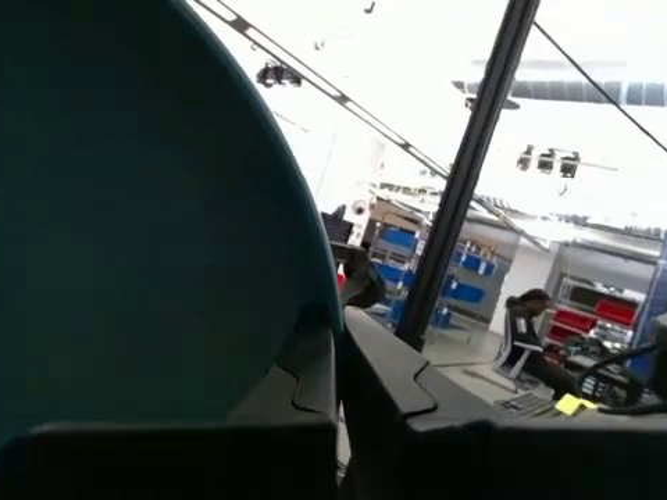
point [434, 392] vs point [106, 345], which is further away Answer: point [106, 345]
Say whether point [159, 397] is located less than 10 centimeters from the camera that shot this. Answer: no
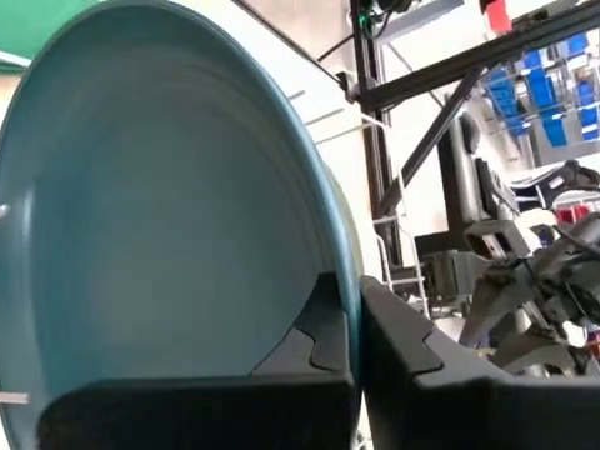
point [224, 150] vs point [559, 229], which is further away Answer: point [559, 229]
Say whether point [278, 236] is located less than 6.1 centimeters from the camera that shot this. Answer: no
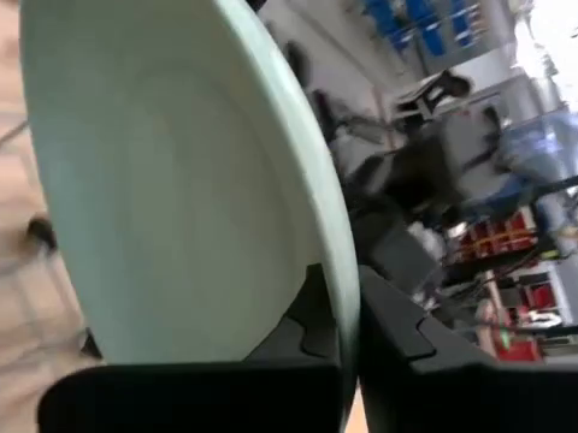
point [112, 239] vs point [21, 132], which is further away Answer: point [21, 132]
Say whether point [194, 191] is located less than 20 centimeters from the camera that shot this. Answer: yes
